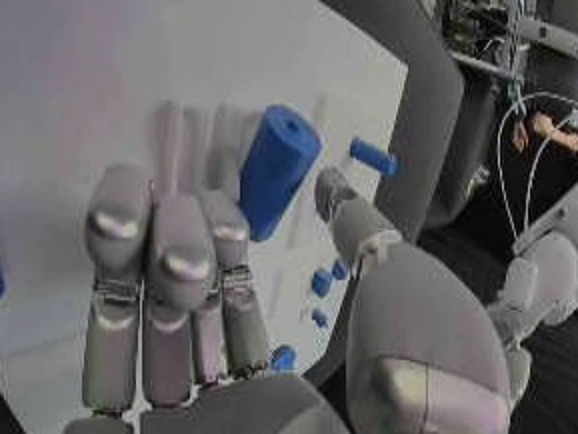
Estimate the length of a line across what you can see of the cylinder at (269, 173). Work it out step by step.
Real size ≈ 3.2 cm
Edge pixels: (245, 161), (299, 188)
Apparent size = √((299 - 245)² + (188 - 161)²) = 60 px
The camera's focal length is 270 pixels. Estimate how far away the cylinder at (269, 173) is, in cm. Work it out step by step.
Depth = focal length × real size / apparent size = 270 × 3.2 / 60 = 14.4 cm
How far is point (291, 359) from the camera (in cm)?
30.5
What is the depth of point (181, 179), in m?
0.139
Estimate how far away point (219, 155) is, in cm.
15.1
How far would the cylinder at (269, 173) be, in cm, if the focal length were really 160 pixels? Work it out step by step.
Depth = focal length × real size / apparent size = 160 × 3.2 / 60 = 8.5 cm
